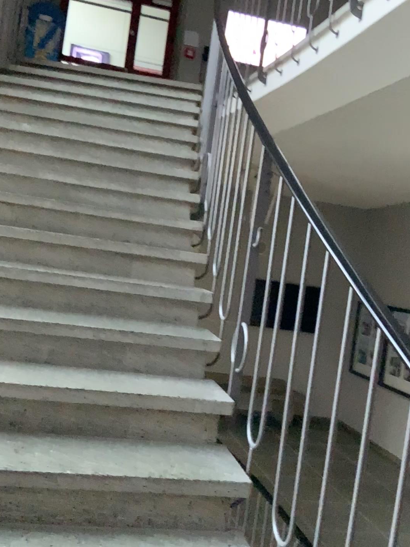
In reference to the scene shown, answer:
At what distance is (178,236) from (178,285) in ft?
1.41

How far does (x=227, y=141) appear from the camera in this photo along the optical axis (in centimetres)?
321

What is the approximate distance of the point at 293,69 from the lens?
423 centimetres

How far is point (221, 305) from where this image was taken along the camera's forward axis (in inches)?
102

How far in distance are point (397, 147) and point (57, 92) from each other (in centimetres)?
271

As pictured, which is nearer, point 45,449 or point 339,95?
point 45,449

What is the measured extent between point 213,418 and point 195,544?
0.49m

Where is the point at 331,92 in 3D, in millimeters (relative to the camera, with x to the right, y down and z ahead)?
(851, -1220, 4149)

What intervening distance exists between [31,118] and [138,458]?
9.94 feet

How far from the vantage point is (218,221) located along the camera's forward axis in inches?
115

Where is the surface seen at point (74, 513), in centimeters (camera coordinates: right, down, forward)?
(-36, 67, 172)

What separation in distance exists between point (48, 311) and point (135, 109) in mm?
2684

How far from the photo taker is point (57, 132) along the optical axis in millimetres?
4091

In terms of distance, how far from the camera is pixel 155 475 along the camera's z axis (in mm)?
1764

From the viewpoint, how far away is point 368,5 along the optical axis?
129 inches

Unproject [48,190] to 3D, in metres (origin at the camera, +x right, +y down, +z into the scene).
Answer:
(-0.85, -0.45, 3.37)

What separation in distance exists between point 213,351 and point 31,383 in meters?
0.72

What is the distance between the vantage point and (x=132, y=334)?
7.93ft

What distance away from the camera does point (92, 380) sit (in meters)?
2.08
